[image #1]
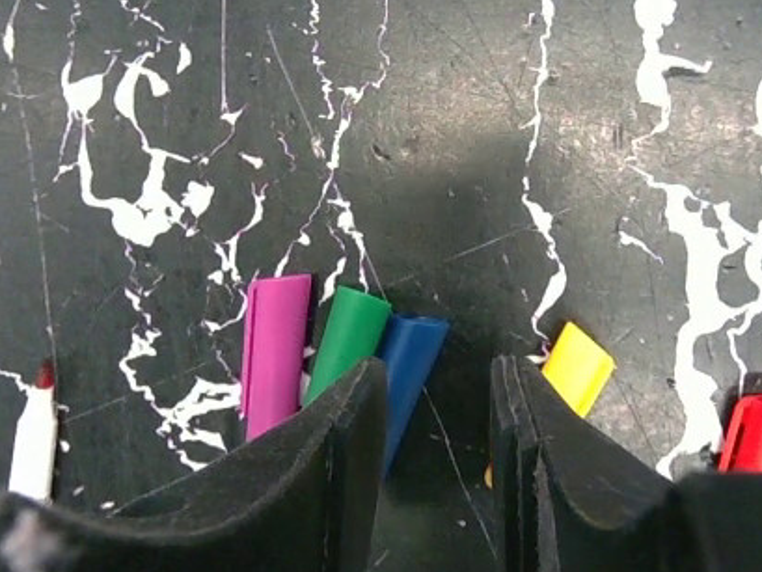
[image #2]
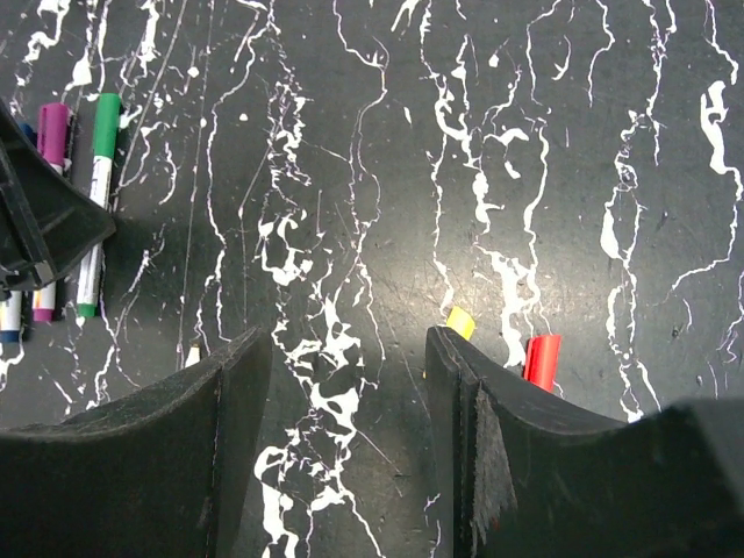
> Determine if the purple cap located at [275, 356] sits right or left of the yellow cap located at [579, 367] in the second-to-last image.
left
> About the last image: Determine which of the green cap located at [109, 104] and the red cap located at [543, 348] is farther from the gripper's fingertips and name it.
the green cap
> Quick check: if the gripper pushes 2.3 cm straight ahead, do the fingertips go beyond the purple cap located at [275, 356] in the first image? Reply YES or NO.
YES
